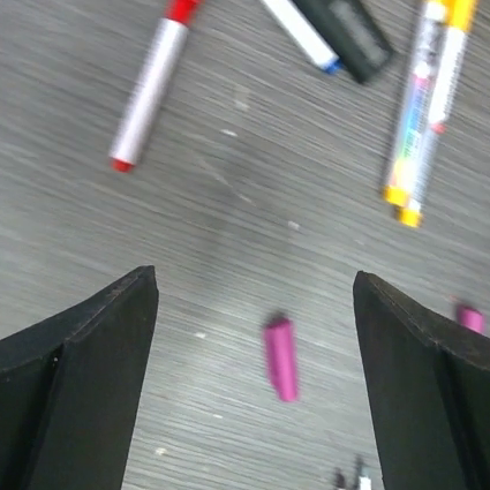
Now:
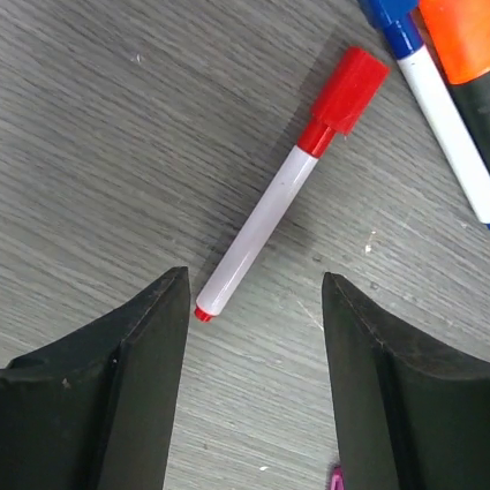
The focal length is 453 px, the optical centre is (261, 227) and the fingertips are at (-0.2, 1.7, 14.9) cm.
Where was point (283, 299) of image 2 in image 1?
[184, 155]
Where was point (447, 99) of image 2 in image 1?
out of view
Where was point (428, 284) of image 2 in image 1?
[299, 132]
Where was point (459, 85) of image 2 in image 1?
out of view
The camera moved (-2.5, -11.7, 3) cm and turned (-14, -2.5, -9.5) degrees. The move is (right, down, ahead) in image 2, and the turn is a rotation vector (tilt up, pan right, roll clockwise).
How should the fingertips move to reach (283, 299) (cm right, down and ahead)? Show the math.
Same point in image 1: (184, 155)
Lens distortion: small
Corrected for the turn = (184, 155) rotated by (14, 2.5, 9.5) degrees = (223, 24)
Shift in y = 24 - 299 = -275 px
Pixels from centre = 24 - 227 = -203 px
Depth = (focal length × move down - pixels from centre × move ahead) / shift = (453 × (-11.7) - (-203) × 3) / (-275) = (-5300.1 - (-609)) / (-275) = -4691.1 / (-275) = 17.1 cm
Right of the camera = (x - centre x) × depth / focal length = (283 - 261) × 17.1 / 453 = 0.8 cm
Down from the camera = (y - centre y) × depth / focal length = (299 - 227) × 17.1 / 453 = 2.7 cm
Offset = (right, down, depth) - fingertips = (0.8, 2.7, 17.1) - (-0.2, 1.7, 14.9) = (1.0, 1.0, 2.2) cm
Between the fingers? no
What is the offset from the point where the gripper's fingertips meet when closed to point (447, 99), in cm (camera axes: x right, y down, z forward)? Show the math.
Same point in image 1: out of view, so can't triangulate
Depth by eye ≈ 13.9 cm
Right of the camera = (x - centre x) × depth / focal length = (447 - 261) × 13.9 / 453 = 5.7 cm
Down from the camera = (y - centre y) × depth / focal length = (99 - 227) × 13.9 / 453 = -3.9 cm
Offset = (right, down, depth) - fingertips = (5.7, -3.9, 13.9) - (-0.2, 1.7, 14.9) = (5.9, -5.6, -1.0) cm
Between the fingers? no
